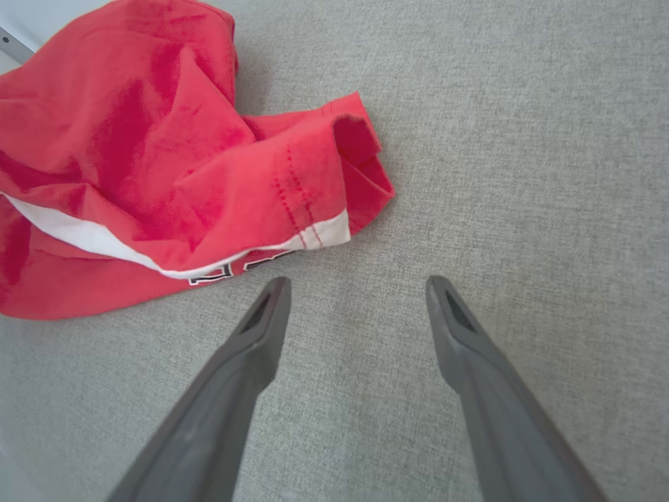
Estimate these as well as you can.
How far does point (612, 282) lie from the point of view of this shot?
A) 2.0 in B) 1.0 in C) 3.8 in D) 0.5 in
C
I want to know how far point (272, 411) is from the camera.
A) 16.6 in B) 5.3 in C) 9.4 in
B
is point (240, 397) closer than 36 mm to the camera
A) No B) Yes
A
